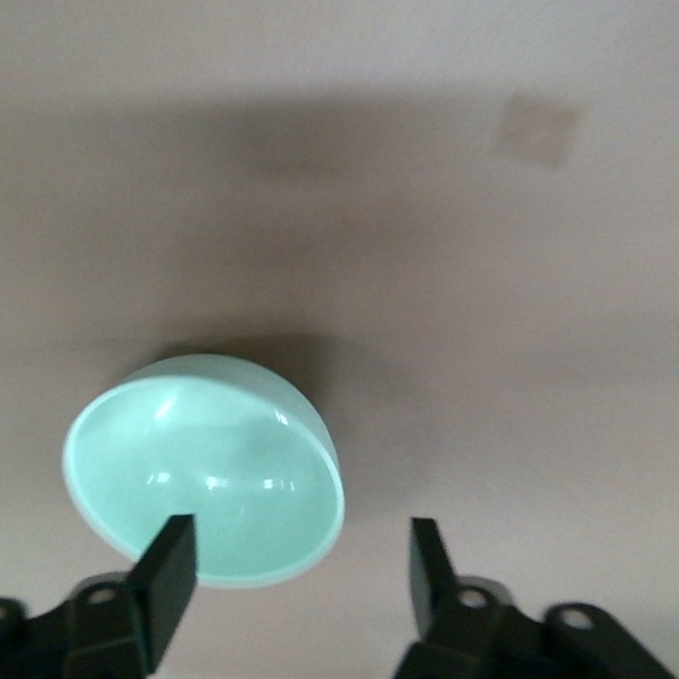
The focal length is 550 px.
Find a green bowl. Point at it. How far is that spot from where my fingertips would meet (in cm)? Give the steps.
Where the fingertips would meet: at (305, 541), depth: about 16.4 cm
Green bowl: at (204, 434), depth: about 28.3 cm
Ahead = object depth - fingertip depth = 28.3 - 16.4 = 11.9 cm
Right of the fingertips: about -6.0 cm
Down from the fingertips: about -1.1 cm
Distance = sqrt(ahead^2 + right^2 + down^2) = sqrt(11.9^2 + (-6.0)^2 + (-1.1)^2) = 13.4 cm
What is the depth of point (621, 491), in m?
0.297
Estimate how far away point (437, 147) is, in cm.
21.8
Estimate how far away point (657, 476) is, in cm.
29.0
